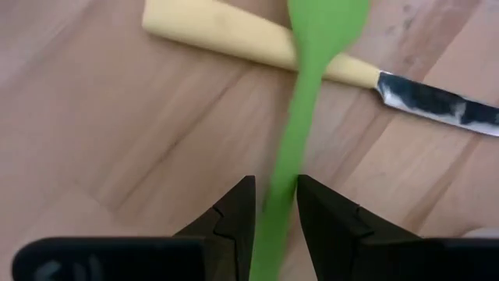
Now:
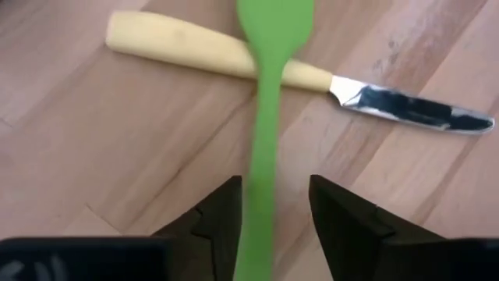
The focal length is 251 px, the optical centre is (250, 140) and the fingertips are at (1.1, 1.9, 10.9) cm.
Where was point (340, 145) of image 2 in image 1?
[340, 130]
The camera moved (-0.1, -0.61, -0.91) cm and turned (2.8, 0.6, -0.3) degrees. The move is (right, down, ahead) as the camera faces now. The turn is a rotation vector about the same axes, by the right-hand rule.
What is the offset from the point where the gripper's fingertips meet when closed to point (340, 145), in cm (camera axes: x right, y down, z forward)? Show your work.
Match in image 1: (340, 130)
Lens distortion: small
Without the rotation = (340, 130) rotated by (-2.8, -0.6, 0.3) degrees = (337, 143)
Shift in x = 337 - 340 = -3 px, too small to triangulate
Estimated depth ≈ 12.0 cm
Right of the camera = (x - centre x) × depth / focal length = (340 - 250) × 12.0 / 251 = 4.3 cm
Down from the camera = (y - centre y) × depth / focal length = (145 - 140) × 12.0 / 251 = 0.2 cm
Offset = (right, down, depth) - fingertips = (4.3, 0.2, 12.0) - (1.1, 1.9, 10.9) = (3.2, -1.7, 1.1) cm
Between the fingers? no
